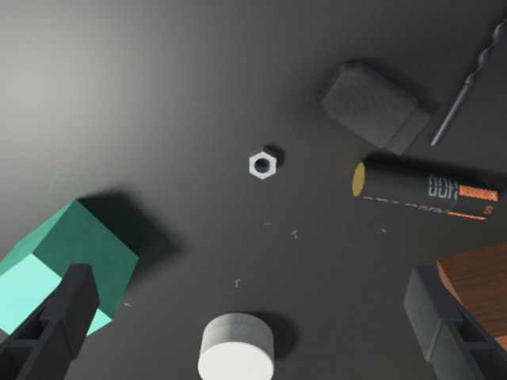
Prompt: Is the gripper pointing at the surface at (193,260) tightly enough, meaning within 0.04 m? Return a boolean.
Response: False

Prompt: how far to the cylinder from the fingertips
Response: 0.135 m.

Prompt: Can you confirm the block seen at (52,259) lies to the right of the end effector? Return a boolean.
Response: False

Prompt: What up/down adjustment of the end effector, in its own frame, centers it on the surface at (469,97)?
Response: 0.024 m up.

